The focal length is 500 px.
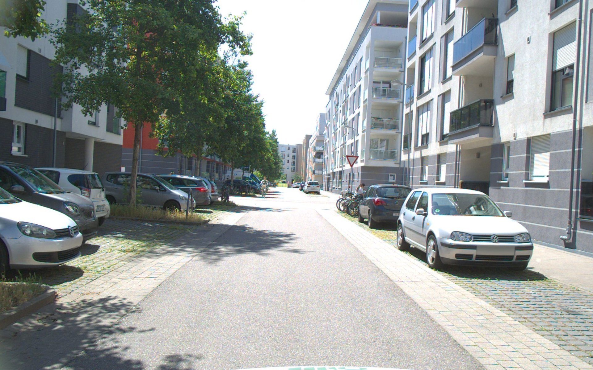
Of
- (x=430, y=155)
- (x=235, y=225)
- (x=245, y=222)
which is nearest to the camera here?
(x=235, y=225)

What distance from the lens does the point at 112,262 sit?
8583 millimetres

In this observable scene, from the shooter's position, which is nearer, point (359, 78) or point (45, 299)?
point (45, 299)

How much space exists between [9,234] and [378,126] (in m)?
43.0

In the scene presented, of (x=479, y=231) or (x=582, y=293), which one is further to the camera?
(x=479, y=231)

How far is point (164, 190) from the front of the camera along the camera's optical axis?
19.2 meters

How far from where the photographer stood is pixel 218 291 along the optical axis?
6742mm

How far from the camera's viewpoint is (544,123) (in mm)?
14744

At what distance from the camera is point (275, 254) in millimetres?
10223

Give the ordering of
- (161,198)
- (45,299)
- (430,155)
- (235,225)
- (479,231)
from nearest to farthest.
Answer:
(45,299) < (479,231) < (235,225) < (161,198) < (430,155)

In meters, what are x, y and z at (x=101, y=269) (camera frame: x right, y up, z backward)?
(-3.20, -1.33, -7.99)

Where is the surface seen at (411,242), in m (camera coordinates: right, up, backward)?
(2.53, -1.34, -11.46)

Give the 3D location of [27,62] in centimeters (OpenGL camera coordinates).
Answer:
(-1112, 463, -2023)

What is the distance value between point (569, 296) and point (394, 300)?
2.63m

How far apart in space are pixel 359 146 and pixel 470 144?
3103 cm

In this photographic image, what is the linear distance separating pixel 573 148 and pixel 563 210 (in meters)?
1.61

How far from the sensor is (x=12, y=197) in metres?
7.94

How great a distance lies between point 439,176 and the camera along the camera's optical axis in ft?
81.6

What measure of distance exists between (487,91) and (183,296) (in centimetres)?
1860

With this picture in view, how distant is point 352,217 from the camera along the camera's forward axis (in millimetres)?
21231

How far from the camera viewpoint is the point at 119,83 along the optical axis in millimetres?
16076

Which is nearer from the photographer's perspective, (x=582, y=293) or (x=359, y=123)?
(x=582, y=293)

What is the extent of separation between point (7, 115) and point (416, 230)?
16.0 metres
